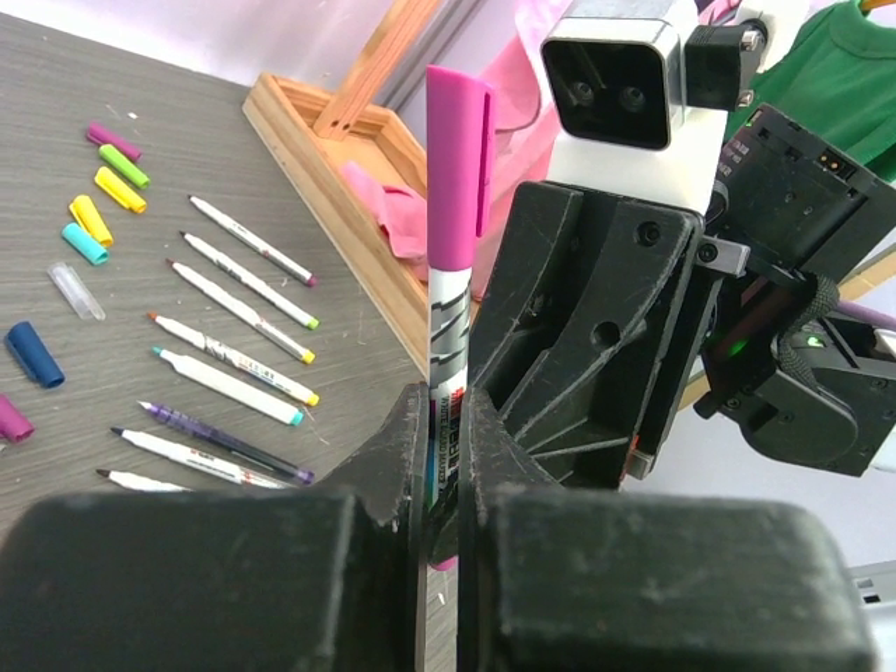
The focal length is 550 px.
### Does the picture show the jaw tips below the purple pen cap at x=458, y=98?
Yes

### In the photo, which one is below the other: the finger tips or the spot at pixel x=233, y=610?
The spot at pixel x=233, y=610

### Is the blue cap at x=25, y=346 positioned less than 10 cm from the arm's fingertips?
No

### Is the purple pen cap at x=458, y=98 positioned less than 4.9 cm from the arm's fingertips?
No

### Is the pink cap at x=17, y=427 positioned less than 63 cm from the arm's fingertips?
Yes

